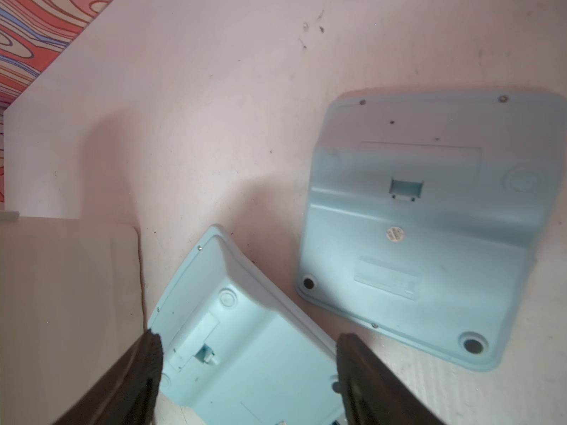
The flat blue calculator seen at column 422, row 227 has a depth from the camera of 15 cm.
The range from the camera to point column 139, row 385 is 7 cm.
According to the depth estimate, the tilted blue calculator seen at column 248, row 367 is 16 cm from the camera.
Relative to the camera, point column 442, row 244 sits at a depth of 14 cm.
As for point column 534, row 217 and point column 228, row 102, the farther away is point column 228, row 102.
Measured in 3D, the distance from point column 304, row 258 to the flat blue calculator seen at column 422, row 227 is 8 cm.
